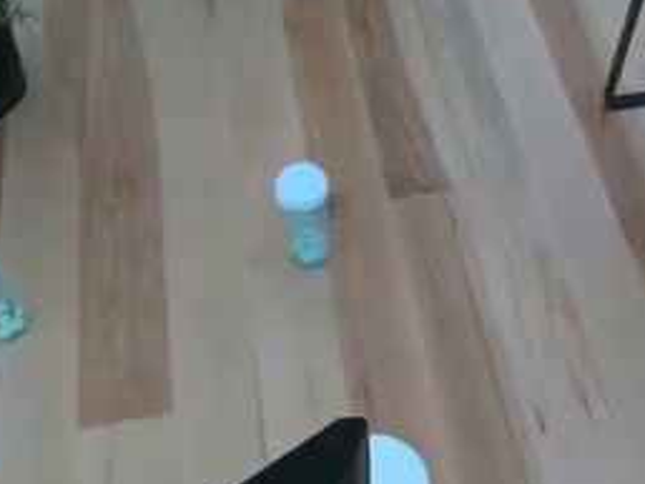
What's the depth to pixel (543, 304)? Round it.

Approx. 0.44m.

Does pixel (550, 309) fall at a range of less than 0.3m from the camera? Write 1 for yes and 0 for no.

0

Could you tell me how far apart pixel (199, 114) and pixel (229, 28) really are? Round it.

Approx. 0.08m.

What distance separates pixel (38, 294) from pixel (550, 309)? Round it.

Approx. 0.28m.

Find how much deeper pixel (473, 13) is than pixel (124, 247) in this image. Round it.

Approx. 0.10m.

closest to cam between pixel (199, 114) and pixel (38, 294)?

Pixel (38, 294).

